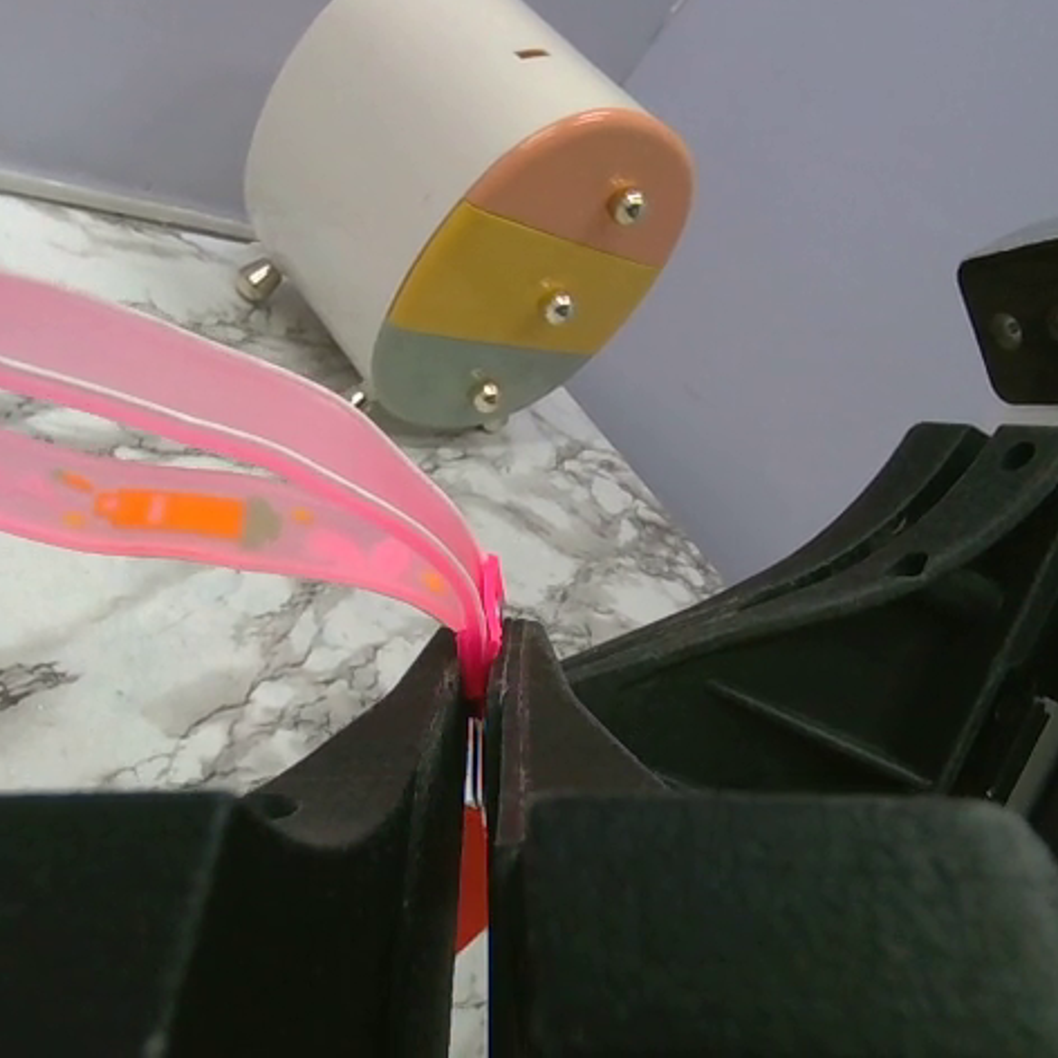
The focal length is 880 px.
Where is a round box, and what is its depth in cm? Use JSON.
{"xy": [467, 200], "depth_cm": 44.7}
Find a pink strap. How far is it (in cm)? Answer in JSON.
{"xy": [344, 509], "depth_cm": 10.8}
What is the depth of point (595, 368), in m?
0.866
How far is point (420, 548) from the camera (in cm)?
11.0
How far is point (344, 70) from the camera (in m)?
0.487
